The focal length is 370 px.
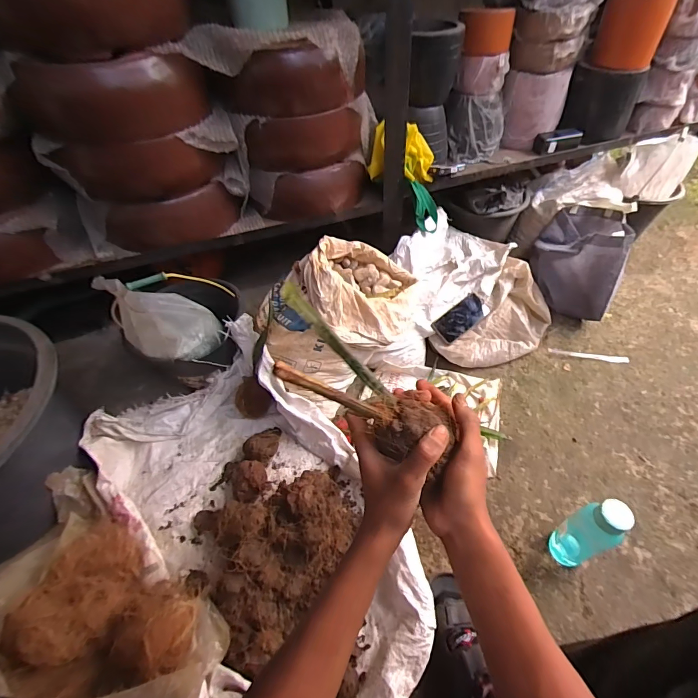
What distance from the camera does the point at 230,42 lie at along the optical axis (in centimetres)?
74.1

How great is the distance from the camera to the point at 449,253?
1026 mm

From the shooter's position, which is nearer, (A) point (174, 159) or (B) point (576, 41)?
(A) point (174, 159)

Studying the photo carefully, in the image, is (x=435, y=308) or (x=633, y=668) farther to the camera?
(x=435, y=308)

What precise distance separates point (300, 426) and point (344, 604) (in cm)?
54.1

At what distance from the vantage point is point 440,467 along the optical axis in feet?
1.096

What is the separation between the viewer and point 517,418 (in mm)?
879

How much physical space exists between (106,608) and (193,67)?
940 millimetres

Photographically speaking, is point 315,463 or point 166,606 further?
point 315,463

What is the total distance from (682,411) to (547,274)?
480 millimetres

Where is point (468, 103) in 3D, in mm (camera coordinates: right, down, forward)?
(335, -678, 1011)

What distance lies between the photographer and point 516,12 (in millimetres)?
914

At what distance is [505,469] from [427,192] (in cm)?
72.9

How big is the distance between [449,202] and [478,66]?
1.118 feet

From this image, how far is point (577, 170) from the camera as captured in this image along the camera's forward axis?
111.8cm

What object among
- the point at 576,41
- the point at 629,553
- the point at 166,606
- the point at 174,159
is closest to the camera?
the point at 166,606

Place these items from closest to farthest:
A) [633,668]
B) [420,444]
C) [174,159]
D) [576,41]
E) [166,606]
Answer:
[420,444] → [633,668] → [166,606] → [174,159] → [576,41]

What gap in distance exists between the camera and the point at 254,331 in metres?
0.857

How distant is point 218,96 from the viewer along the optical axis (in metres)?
0.817

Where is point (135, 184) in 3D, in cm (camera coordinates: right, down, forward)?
(-47.3, -37.0, 87.6)

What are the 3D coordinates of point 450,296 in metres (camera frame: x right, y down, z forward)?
(0.283, -0.142, 1.004)

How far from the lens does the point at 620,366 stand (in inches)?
37.73

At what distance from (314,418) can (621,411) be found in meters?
0.747
